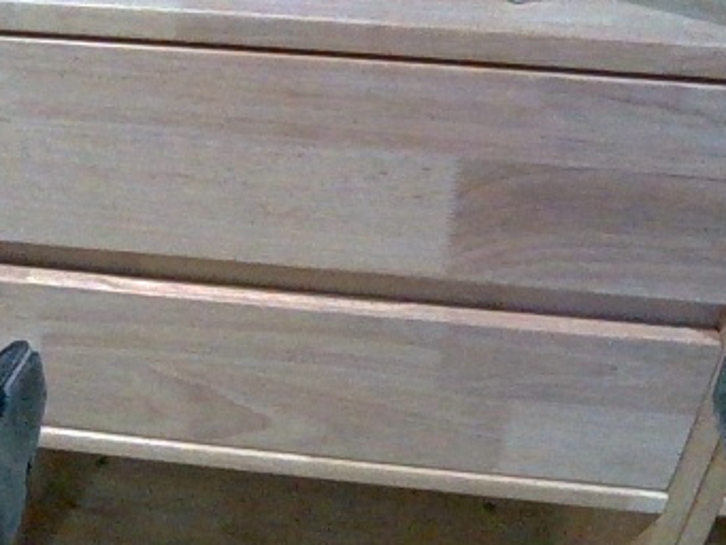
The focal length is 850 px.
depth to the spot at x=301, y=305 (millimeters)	507
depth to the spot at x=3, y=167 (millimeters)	460
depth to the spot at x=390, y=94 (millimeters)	420
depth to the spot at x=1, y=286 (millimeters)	511
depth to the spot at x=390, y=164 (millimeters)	444
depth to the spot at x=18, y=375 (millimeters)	91
